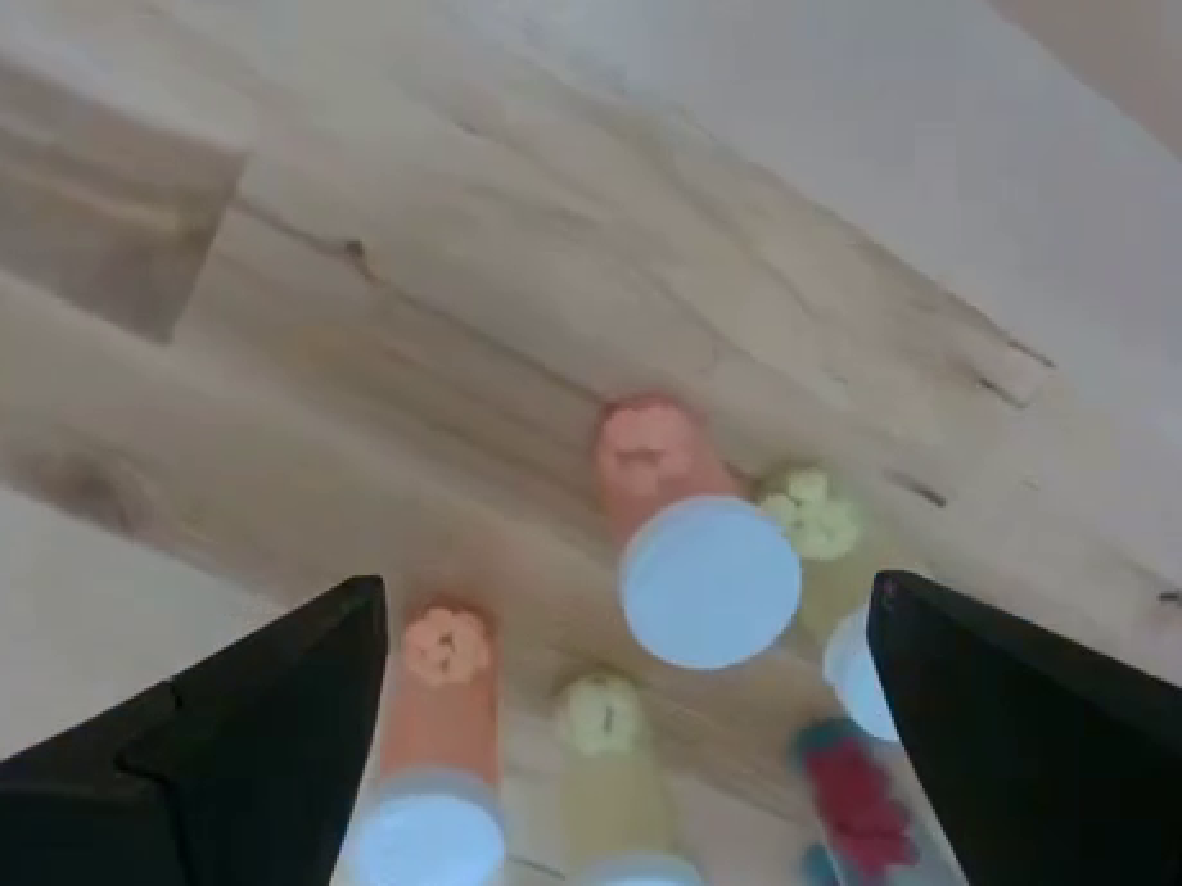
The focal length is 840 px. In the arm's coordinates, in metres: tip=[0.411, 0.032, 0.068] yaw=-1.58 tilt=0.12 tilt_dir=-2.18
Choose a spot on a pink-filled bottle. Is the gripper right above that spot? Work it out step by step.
Pink-filled bottle: at (713, 581)
Where the gripper would land: (611, 558)
Error right in the image ≈ 0.015 m
Error up in the image ≈ -0.003 m
Image right, in the arm's axes = (cos(yaw), sin(yaw)) = (cos(-1.58), sin(-1.58)) = (-0.009, -1.000)
Image up, in the arm's axes = (-sin(yaw), cos(yaw)) = (1.000, -0.009)
Move = error right × image right + error up × image up = 0.015 × (-0.009, -1.000) + (-0.003) × (1.000, -0.009) = (-0.003, -0.015) m
Goal = tip + move = (0.411, 0.032) + (-0.003, -0.015) = (0.408, 0.017) m
Length of the move = √((-0.003)² + (-0.015)²) = 0.015 m
Lined up (within 0.02 m)? 0.015 < 0.02, so yes
